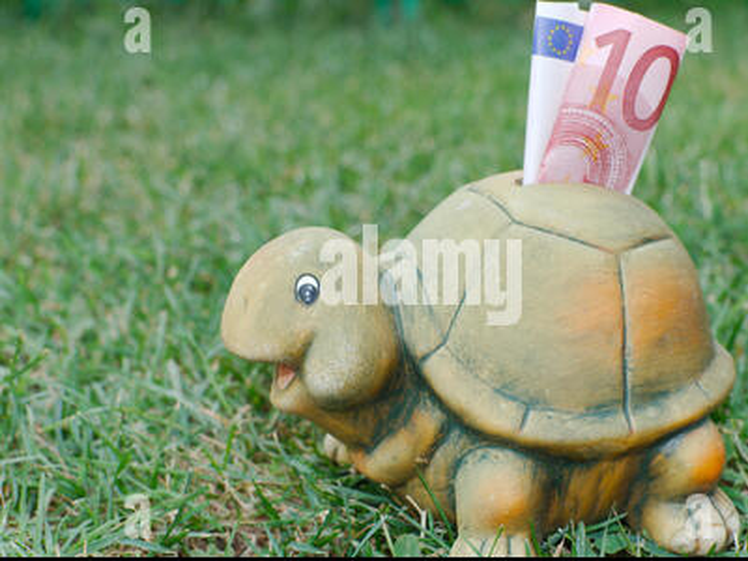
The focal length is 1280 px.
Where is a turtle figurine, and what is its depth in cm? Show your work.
Location: (509, 382)
Opposite edges: (229, 303), (715, 427)
Span in the image = sqrt((715 - 229)^2 + (427 - 303)^2) = 502 px
Real span ≈ 10.5 cm
Depth = focal length * real span / span in the image = 1280 * 10.5 / 502 = 26.8 cm
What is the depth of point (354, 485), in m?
0.304
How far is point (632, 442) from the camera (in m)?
0.262
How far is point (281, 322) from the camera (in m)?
0.265
